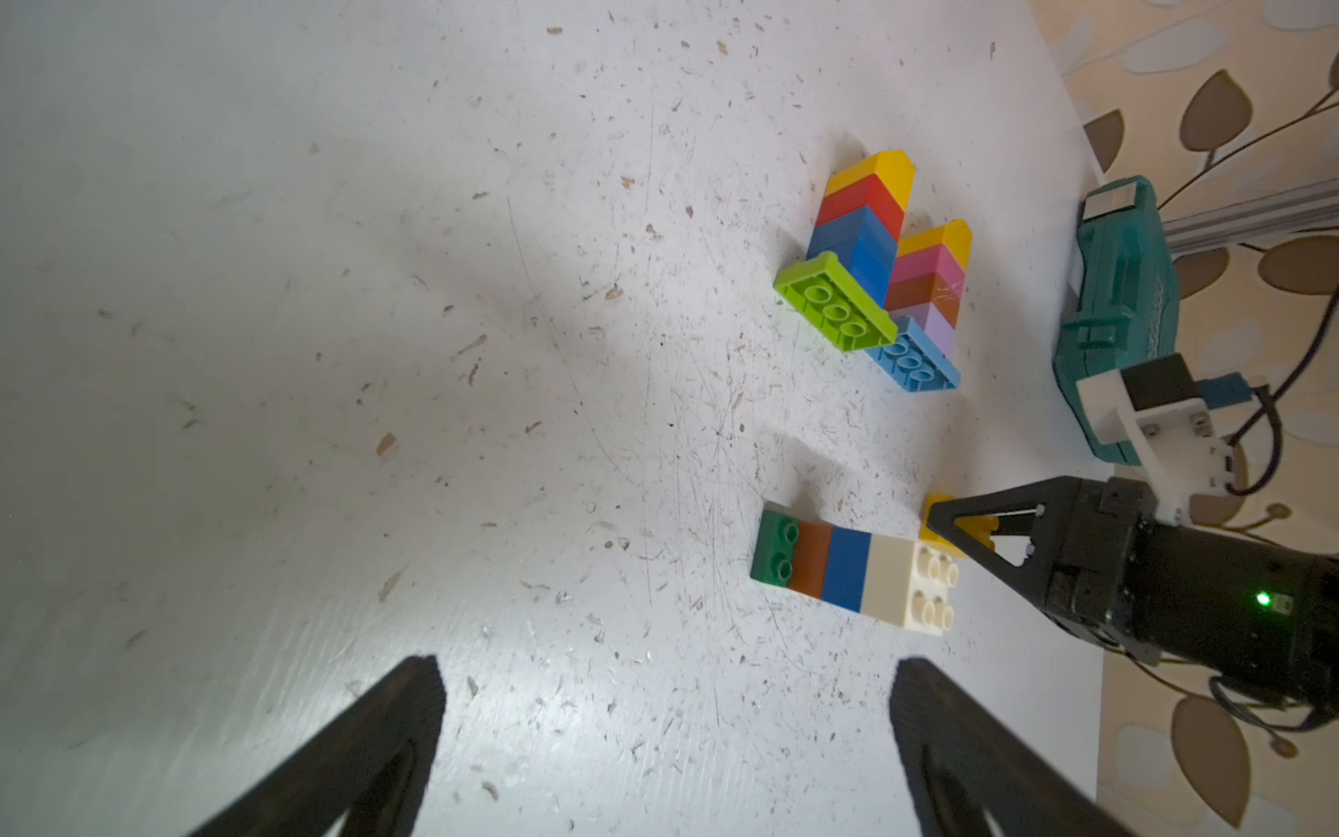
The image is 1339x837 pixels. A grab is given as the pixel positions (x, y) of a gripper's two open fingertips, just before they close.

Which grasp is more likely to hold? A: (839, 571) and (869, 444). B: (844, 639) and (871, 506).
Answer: B

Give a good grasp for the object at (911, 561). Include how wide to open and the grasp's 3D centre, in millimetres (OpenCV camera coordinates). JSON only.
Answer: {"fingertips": [[846, 638], [866, 506]], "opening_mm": 53, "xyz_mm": [83, 62, 203]}

